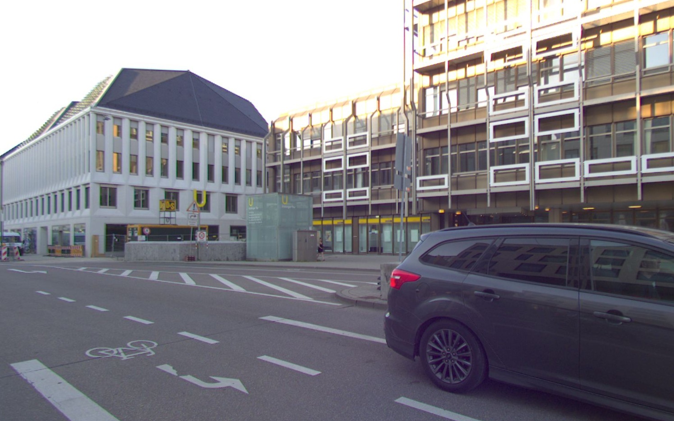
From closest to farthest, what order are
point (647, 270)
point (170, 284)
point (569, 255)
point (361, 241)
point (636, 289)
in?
point (569, 255)
point (636, 289)
point (647, 270)
point (170, 284)
point (361, 241)

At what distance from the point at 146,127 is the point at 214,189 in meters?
8.98

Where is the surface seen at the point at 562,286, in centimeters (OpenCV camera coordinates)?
(172, 56, 330)

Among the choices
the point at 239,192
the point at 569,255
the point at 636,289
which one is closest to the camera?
the point at 569,255

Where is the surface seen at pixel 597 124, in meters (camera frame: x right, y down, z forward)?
(13.55, -4.34, 22.70)

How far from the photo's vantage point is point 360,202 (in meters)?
36.0

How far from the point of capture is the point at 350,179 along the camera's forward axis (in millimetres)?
40342

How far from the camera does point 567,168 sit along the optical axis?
2350cm

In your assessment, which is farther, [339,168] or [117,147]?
[117,147]

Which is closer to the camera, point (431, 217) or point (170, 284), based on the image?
point (170, 284)

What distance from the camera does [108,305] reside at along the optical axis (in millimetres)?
9500

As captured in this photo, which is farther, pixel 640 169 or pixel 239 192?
pixel 239 192

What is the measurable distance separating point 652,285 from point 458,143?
25366 mm

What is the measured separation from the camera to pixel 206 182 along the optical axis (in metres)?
49.9

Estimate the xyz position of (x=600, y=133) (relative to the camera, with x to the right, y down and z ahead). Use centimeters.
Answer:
(1374, -389, 2270)

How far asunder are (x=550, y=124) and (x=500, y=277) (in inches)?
927

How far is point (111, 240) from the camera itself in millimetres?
39405

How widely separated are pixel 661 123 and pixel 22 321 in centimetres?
2689

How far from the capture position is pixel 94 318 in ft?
26.8

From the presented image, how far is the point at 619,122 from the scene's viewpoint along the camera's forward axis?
22126 millimetres

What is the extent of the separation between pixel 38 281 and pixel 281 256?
1380 cm

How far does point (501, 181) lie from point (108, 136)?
35556 mm

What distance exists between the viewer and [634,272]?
12.4ft
